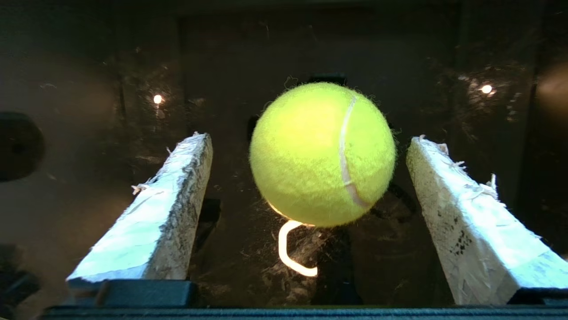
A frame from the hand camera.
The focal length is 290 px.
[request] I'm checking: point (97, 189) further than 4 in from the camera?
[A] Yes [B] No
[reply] [A]
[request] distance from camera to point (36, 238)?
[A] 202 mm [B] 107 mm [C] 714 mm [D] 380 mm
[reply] [A]
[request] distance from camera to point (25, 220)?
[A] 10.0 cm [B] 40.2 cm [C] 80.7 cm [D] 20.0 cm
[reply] [D]
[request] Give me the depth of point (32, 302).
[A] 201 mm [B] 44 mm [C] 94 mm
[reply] [A]
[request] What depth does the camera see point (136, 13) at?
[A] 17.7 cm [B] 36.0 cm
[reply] [A]
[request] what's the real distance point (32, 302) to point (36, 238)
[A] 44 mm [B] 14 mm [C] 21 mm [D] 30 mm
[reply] [A]
